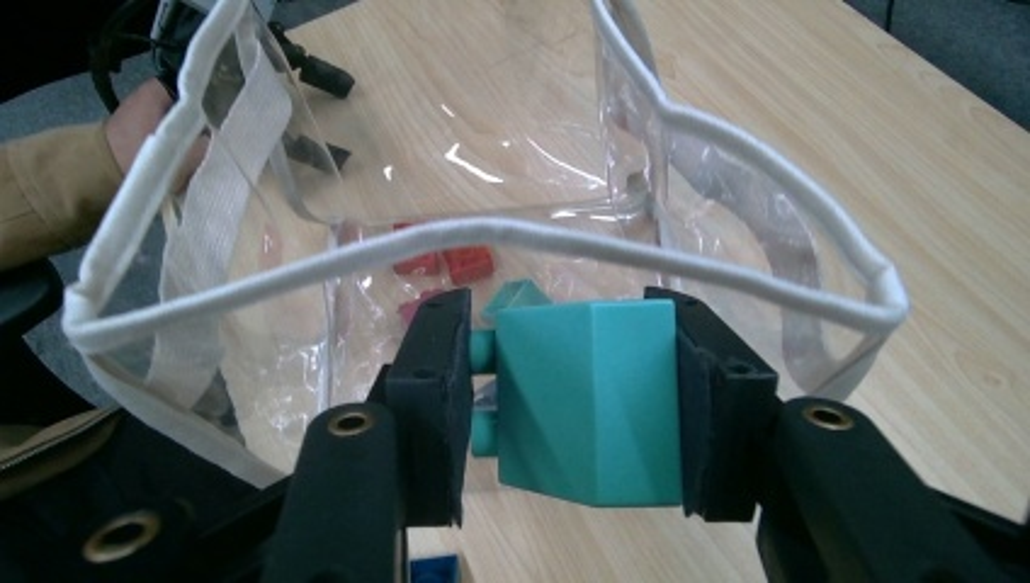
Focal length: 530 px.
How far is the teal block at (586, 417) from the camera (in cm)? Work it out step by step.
Physical size ≈ 3.2 cm
Edges: (582, 305), (590, 504)
Size in pixels = √((590 - 582)² + (504 - 305)²) = 199 px
Depth = focal length · physical size / size in pixels = 530 · 3.2 / 199 = 8.5 cm
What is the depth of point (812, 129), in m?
0.413
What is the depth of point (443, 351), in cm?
8.0
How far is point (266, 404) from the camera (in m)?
0.340
